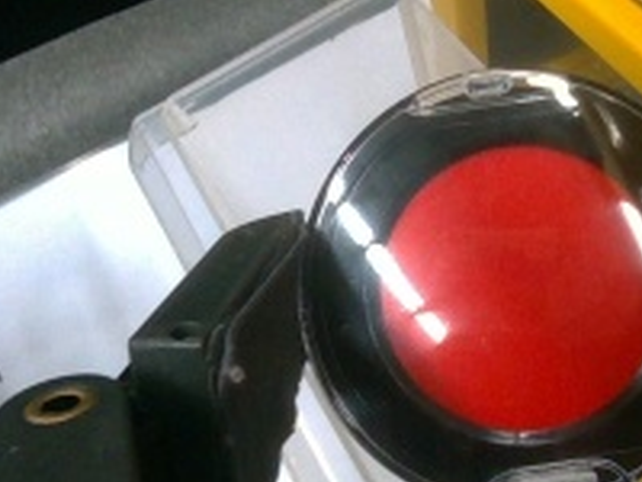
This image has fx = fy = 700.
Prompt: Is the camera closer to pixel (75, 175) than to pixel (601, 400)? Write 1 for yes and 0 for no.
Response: 0

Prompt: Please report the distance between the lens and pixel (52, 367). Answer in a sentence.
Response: The image puts pixel (52, 367) at a depth of 38.0 centimeters.

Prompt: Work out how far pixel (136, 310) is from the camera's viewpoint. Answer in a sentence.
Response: Along the camera's viewing axis, pixel (136, 310) is 38.5 centimeters out.

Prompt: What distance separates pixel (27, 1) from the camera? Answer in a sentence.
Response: Pixel (27, 1) appears at a camera distance of 128.5 centimeters.

